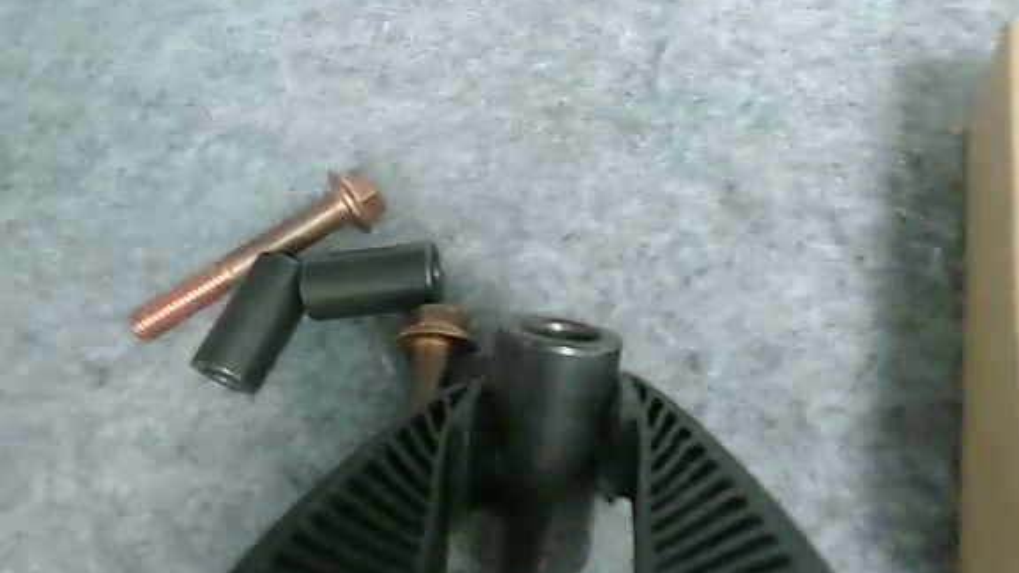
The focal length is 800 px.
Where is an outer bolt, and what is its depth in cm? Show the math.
Position in the image: (434, 336)
Edges: (410, 360), (470, 351)
Apparent size = sqrt((470 - 410)**2 + (360 - 351)**2) = 61 px
Actual size ~ 1.5 cm
Distance from the camera = focal length * actual size / apparent size = 800 * 1.5 / 61 = 19.7 cm
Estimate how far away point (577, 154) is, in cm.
23.7
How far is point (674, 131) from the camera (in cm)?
24.0
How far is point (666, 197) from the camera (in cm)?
22.6
